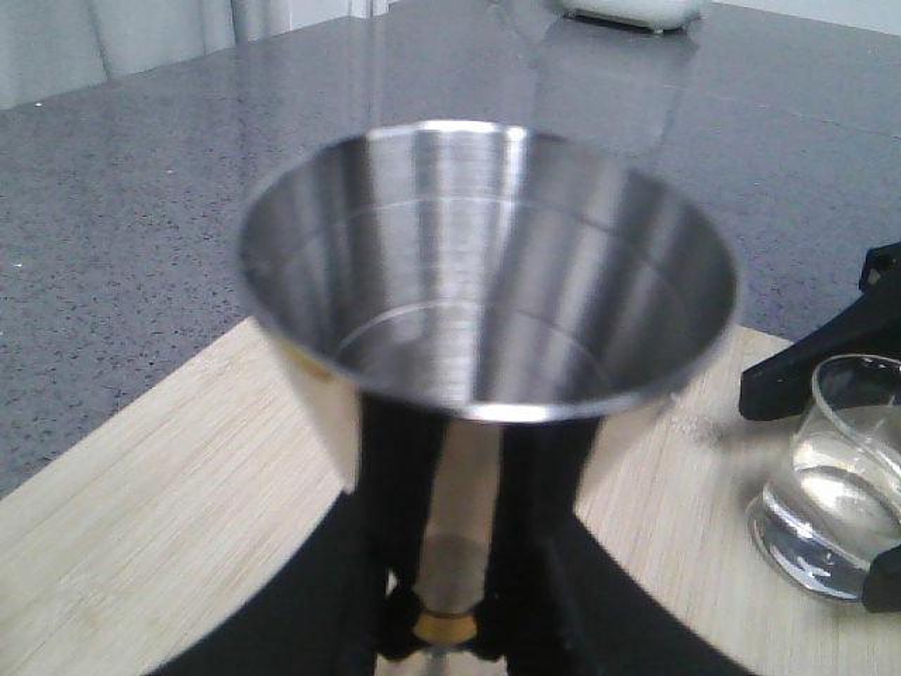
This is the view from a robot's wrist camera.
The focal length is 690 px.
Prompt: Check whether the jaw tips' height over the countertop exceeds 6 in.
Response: No.

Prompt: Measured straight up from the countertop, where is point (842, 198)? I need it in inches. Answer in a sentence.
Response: Its height is 0.0 in.

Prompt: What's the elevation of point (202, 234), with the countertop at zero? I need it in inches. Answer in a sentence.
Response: It's 0.0 in up.

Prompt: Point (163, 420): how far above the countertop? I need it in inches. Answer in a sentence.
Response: Its height is 0.8 in.

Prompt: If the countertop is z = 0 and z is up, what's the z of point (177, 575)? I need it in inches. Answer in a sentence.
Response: It's 0.7 in up.

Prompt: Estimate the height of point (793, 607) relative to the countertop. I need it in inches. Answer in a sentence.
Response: It's 0.8 in up.

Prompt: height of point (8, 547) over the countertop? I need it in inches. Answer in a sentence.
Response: It's 0.7 in up.

